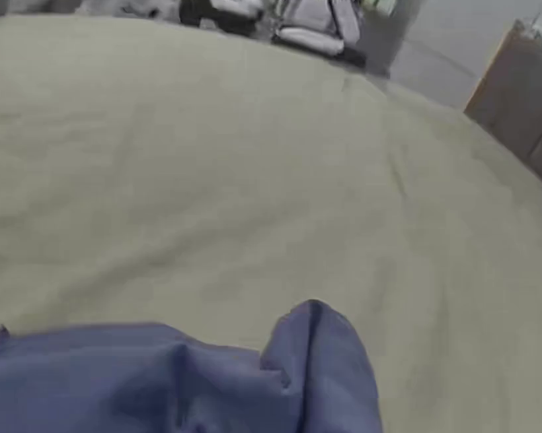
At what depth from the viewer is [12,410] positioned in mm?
101

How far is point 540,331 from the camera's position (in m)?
0.262

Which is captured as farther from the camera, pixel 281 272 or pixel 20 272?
pixel 281 272

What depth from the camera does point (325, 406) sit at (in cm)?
10.0

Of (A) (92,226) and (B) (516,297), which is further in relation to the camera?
(B) (516,297)

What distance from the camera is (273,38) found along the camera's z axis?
271.7 cm

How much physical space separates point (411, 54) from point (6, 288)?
3.169 metres

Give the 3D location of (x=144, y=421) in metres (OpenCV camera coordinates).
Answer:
(-0.044, 0.065, 0.108)

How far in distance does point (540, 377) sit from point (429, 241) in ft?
0.490

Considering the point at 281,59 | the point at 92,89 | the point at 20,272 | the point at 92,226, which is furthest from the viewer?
the point at 281,59

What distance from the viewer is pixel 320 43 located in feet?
8.473

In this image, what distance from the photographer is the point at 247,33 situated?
323.8cm

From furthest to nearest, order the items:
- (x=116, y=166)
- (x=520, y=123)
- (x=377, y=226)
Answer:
1. (x=520, y=123)
2. (x=377, y=226)
3. (x=116, y=166)

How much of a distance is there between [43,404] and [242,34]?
140.76 inches

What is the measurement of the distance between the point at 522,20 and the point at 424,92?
3.635 ft

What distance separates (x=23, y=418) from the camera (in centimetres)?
10.0

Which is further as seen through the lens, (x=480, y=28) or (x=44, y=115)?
(x=480, y=28)

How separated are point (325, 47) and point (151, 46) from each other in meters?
2.290

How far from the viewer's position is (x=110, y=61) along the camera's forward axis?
470 millimetres

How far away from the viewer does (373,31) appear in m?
3.180

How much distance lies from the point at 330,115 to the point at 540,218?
0.378 m

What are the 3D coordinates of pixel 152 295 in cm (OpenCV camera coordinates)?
(-5.9, 3.6, 17.7)

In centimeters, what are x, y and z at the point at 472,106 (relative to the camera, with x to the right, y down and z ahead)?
(59.4, -37.1, 103.8)
